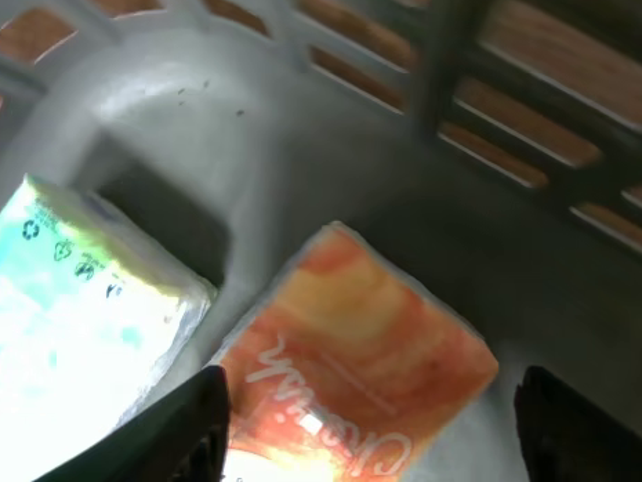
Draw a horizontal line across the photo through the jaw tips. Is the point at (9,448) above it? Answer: no
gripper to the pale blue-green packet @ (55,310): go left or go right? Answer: left
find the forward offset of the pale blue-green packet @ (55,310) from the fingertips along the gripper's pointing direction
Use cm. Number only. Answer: 1.4
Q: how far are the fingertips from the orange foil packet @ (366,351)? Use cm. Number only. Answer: 0.9
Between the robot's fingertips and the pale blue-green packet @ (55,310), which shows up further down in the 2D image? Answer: the robot's fingertips
